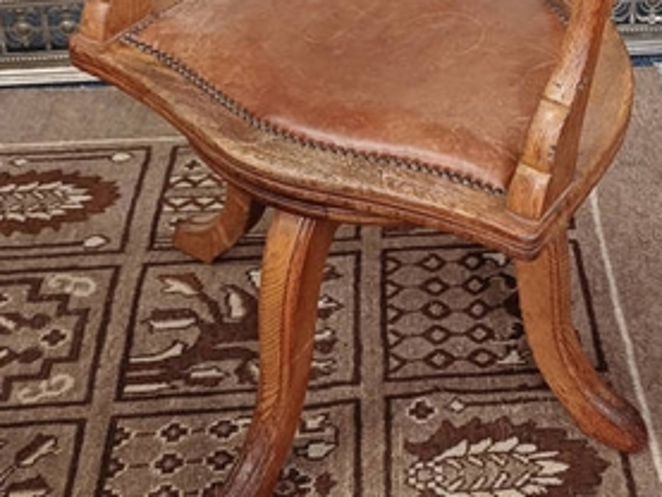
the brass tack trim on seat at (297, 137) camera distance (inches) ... 68.9
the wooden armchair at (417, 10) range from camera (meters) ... 1.872
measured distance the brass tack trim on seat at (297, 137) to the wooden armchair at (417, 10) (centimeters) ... 21.0
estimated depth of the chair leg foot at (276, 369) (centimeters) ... 186.0
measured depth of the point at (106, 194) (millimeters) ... 2356
